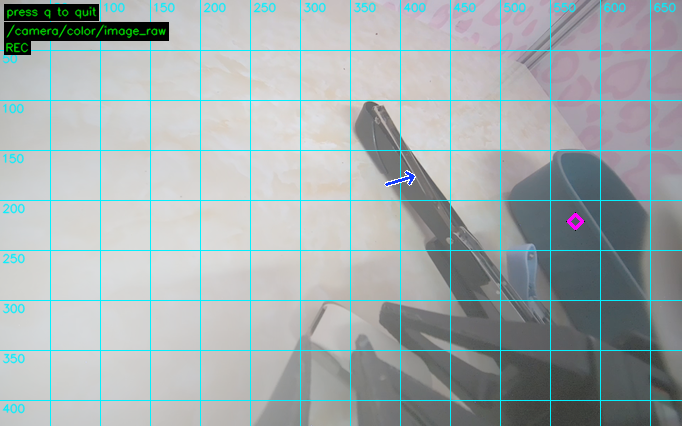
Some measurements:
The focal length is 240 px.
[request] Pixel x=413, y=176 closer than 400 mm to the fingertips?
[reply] Yes
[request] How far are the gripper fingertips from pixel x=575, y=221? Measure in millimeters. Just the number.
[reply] 284
